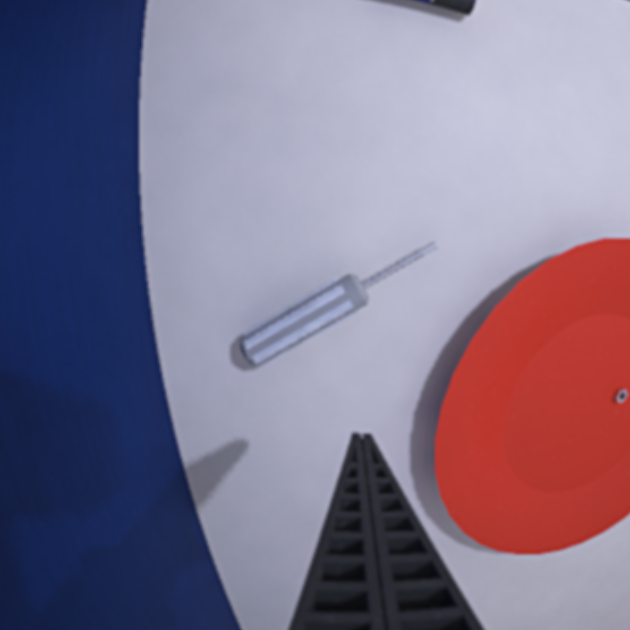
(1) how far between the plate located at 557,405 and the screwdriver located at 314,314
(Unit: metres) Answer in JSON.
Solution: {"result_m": 0.185}
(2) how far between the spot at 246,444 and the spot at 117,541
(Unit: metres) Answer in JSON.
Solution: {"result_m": 0.114}
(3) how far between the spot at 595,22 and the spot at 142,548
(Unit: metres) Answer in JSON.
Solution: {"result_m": 0.450}
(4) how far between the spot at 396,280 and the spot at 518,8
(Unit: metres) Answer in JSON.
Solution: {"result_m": 0.209}
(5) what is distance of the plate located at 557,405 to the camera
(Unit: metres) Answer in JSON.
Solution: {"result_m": 0.246}
